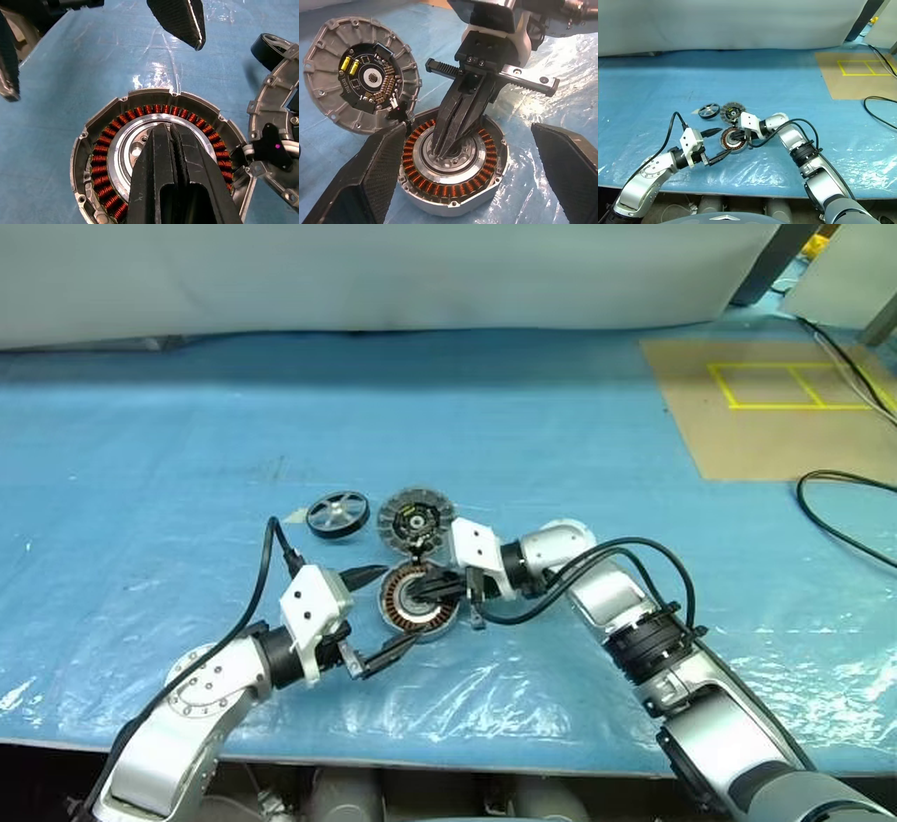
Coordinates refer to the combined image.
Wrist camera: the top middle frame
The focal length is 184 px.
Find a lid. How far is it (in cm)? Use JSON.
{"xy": [331, 89], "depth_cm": 12.6}
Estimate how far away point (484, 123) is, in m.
0.17
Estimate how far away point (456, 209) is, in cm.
12.3
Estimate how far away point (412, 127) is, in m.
0.17
